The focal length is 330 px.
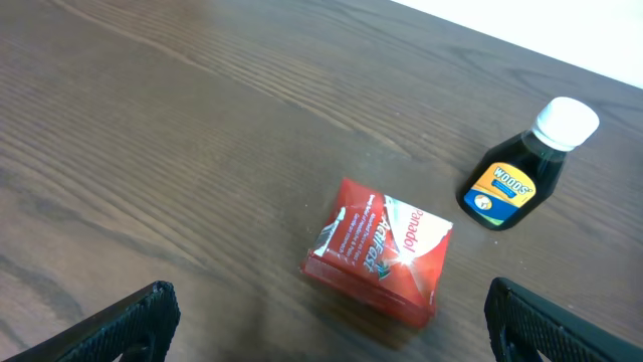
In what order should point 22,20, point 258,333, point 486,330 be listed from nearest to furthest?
1. point 258,333
2. point 486,330
3. point 22,20

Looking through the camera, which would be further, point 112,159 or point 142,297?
point 112,159

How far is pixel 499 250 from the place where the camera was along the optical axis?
0.261 meters

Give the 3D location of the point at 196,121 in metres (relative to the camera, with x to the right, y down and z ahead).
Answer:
(-0.117, -0.055, 0.298)

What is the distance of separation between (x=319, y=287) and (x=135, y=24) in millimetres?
374

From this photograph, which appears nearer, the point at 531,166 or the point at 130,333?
the point at 130,333

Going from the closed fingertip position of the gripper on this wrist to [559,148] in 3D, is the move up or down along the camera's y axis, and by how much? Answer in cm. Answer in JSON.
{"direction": "up", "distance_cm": 5.5}

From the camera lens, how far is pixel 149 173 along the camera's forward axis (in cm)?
25.5

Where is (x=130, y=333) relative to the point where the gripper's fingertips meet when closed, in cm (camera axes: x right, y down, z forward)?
(-4.7, 0.4, -1.5)

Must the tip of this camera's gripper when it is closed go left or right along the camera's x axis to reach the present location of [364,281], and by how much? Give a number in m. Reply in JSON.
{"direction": "right", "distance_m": 0.025}

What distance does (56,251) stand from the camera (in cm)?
20.7

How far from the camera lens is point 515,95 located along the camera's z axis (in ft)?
1.363

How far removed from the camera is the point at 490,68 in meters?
0.449

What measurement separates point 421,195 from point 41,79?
364 mm

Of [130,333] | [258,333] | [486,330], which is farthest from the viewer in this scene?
[486,330]

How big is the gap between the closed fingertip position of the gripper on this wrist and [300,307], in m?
0.124

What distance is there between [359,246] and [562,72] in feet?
1.550

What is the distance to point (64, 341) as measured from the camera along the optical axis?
0.064 metres

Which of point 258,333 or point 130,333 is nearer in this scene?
point 130,333

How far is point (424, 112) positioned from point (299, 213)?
0.646 feet

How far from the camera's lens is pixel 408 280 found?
0.652 ft

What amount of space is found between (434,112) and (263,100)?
0.615 feet

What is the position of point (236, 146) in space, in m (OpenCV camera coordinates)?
(-0.077, -0.031, 0.287)

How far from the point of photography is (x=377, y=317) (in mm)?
213

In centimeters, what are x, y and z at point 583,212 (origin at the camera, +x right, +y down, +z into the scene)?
(24.2, 2.9, 30.2)

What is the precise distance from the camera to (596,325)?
0.234m

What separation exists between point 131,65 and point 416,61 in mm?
336
